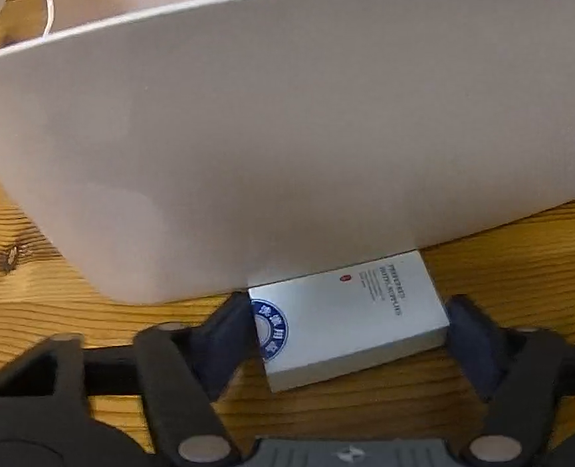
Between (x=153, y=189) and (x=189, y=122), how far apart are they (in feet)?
0.076

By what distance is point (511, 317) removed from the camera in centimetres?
15.9

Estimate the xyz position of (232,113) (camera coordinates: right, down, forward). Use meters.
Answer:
(-0.011, -0.023, 0.094)

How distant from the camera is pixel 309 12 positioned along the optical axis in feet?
0.251

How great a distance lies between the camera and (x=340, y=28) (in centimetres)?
8.0

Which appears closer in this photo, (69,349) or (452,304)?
(69,349)

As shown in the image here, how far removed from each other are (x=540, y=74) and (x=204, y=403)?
101 millimetres

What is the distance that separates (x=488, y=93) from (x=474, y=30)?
0.022 meters

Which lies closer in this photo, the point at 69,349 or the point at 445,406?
the point at 69,349

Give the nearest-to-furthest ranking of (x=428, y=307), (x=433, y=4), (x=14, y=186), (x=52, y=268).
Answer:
1. (x=433, y=4)
2. (x=14, y=186)
3. (x=428, y=307)
4. (x=52, y=268)

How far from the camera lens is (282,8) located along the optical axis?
0.245 feet

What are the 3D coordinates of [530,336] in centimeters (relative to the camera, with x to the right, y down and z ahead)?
(5.1, 2.3, 9.5)

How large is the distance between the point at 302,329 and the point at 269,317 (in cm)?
1.1

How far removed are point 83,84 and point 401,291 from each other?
113 mm

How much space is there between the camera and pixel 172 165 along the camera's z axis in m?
0.104

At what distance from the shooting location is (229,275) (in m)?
0.154

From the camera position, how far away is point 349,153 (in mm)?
113

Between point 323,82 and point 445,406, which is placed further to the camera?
point 445,406

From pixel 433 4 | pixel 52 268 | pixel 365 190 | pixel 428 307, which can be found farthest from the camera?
pixel 52 268

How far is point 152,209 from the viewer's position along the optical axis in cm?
11.7

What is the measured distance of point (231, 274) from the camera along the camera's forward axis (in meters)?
0.153

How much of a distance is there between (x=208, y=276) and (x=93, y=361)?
6.3 centimetres

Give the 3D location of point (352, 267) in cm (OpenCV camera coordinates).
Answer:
(2.1, 1.1, 16.2)
